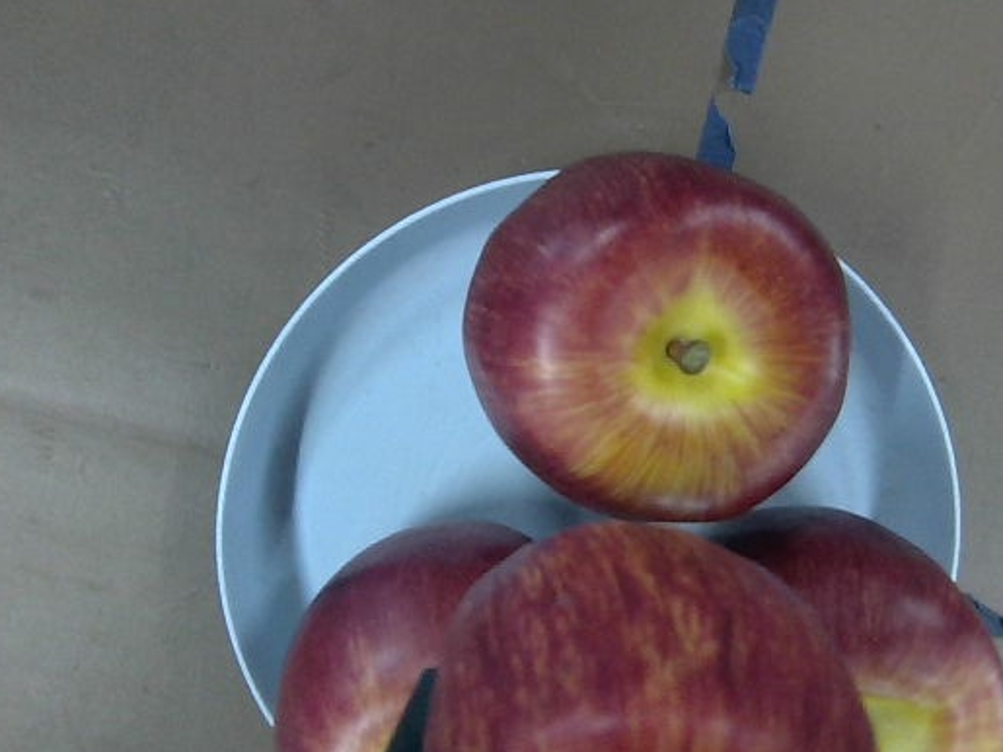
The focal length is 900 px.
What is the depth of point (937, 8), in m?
0.227
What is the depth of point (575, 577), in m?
0.130
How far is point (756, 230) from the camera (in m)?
0.163
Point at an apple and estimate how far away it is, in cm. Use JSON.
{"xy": [643, 696], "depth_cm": 11.5}
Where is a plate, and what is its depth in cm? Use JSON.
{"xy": [363, 439], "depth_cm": 23.0}
